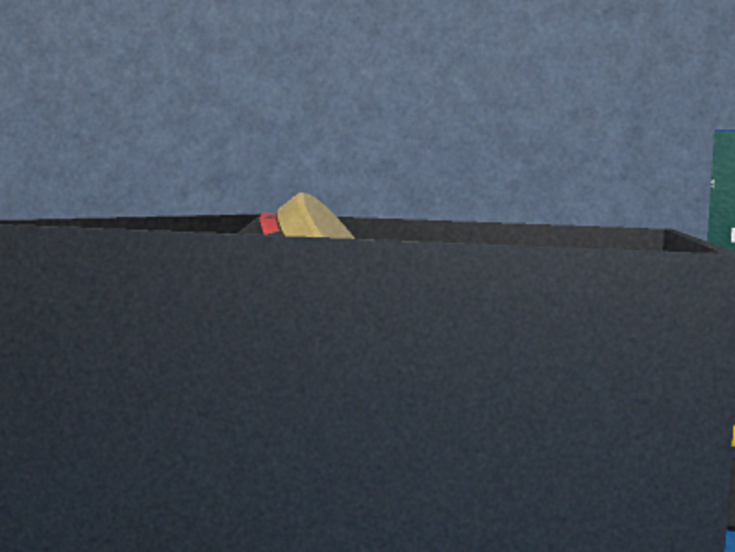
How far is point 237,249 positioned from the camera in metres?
0.385

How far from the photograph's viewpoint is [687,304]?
0.351 meters

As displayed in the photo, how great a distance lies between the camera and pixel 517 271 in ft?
1.192

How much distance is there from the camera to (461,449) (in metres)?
0.372

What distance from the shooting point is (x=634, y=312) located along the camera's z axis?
35.5 cm

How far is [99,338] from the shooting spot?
40.0cm

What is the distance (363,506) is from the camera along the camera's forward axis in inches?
15.01
